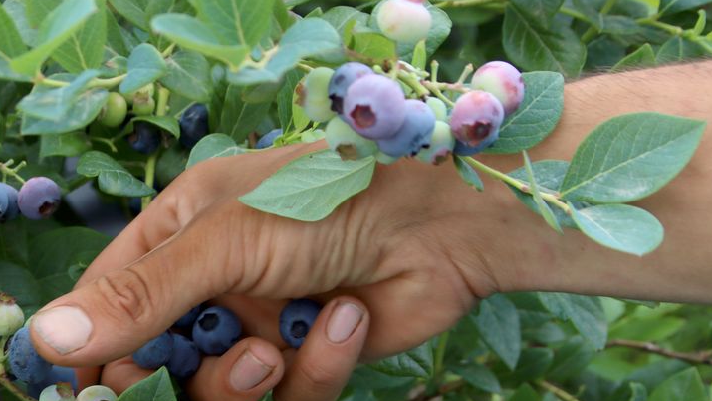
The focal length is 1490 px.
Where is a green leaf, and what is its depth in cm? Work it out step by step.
Position in the image: (630, 157)
Endpoints: (560, 188), (703, 124)
Span in the image = √((703 − 560)² + (188 − 124)²) = 157 px
Actual span ≈ 4.2 cm
Depth = focal length × actual span / span in the image = 1490 × 4.2 / 157 = 39.9 cm
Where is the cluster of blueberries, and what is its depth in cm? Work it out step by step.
Position in the image: (403, 120)
Endpoints: (303, 110), (514, 110)
Span in the image = 514 − 303 = 211 px
Actual span ≈ 5.5 cm
Depth = focal length × actual span / span in the image = 1490 × 5.5 / 211 = 38.8 cm
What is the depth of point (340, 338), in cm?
49.4
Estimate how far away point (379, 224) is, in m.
0.478
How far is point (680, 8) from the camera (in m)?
0.576
